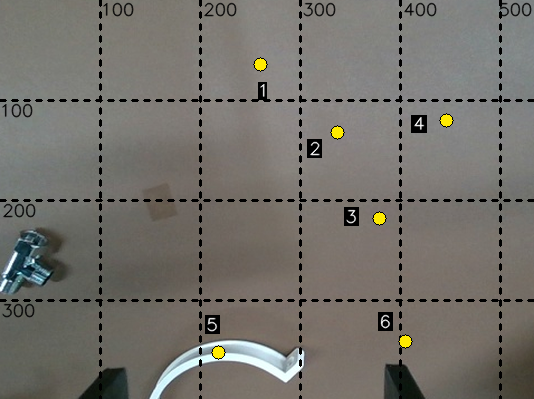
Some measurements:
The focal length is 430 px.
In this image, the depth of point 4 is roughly 36.9 cm.
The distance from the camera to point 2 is 37.3 cm.
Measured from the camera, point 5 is 40.2 cm away.
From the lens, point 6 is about 41.0 cm away.
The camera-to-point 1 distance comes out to 36.3 cm.
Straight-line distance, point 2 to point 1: 8.6 cm.
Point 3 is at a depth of 38.7 cm.
